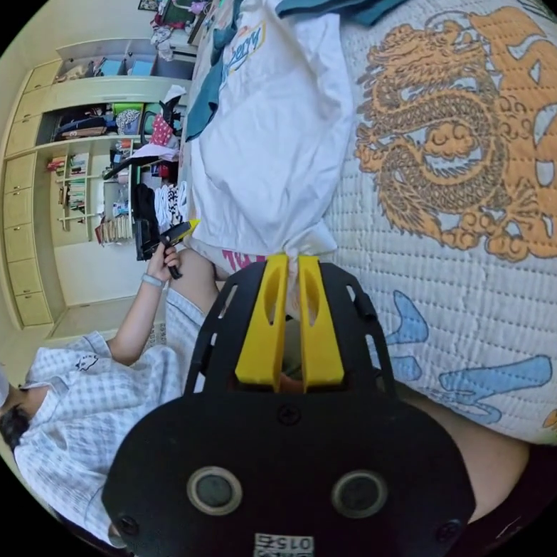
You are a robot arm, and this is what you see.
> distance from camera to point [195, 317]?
Approximately 45.7 cm
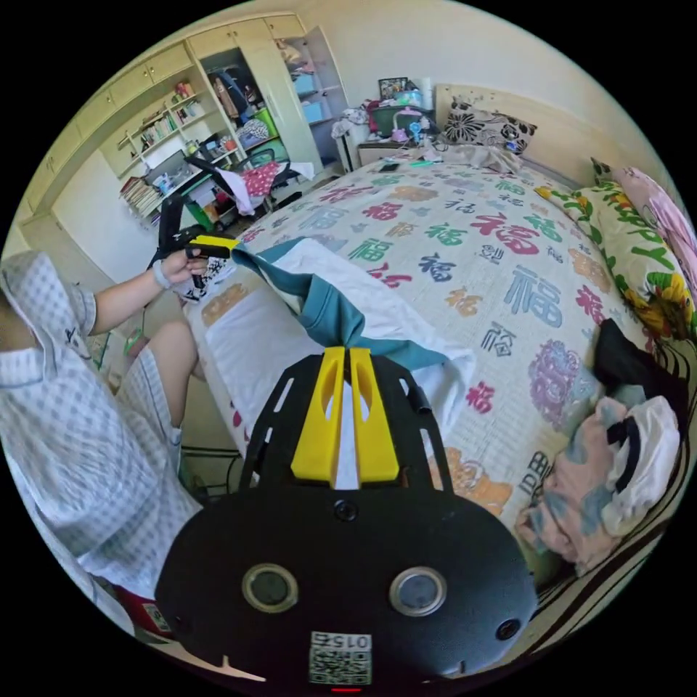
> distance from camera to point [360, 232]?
Approximately 49.1 cm
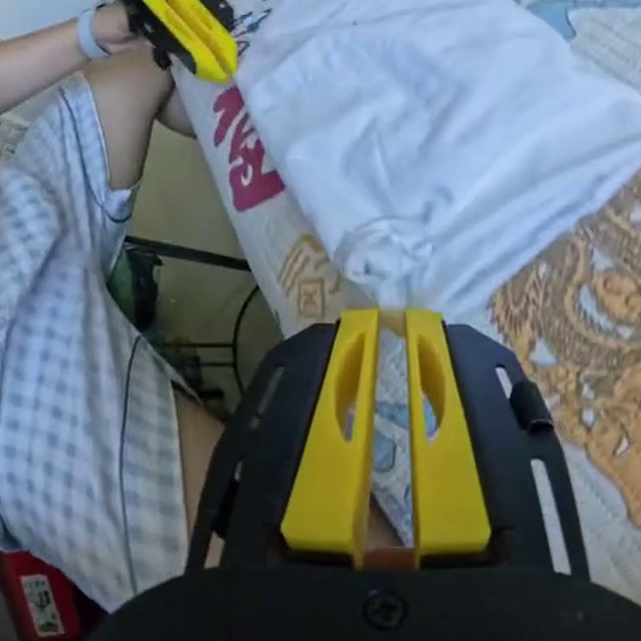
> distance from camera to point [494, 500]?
Approximately 5.9 cm
